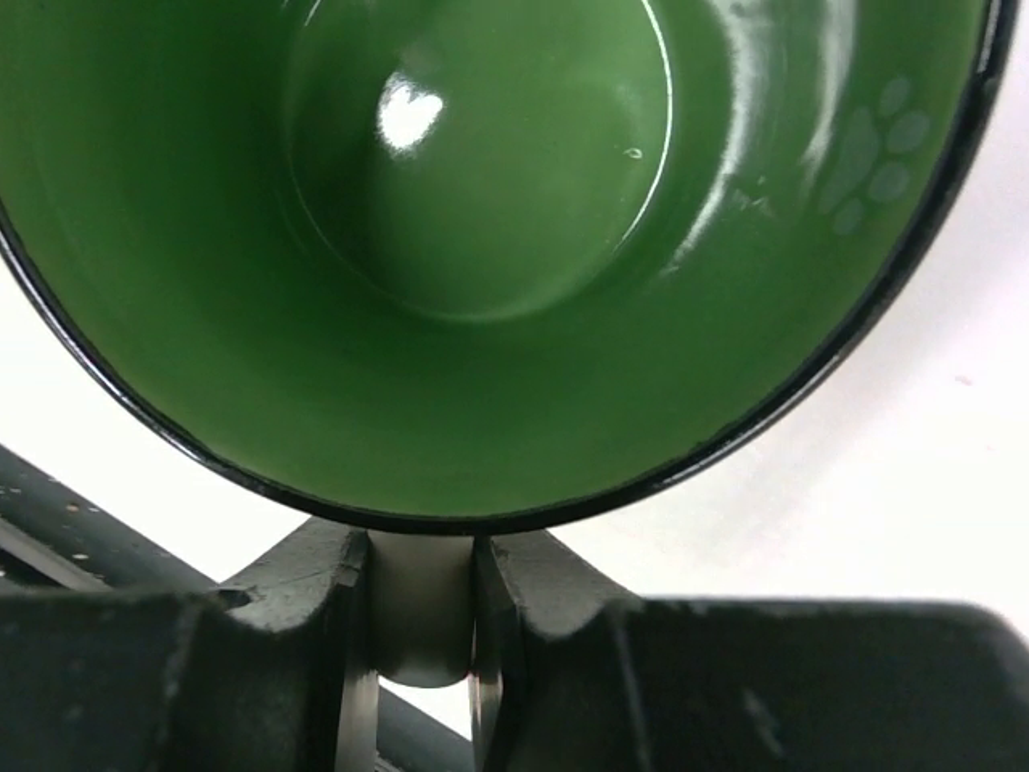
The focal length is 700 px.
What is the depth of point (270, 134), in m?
0.13
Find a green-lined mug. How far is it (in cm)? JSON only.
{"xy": [460, 250], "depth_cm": 14.2}
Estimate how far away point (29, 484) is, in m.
0.23
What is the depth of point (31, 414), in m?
0.21
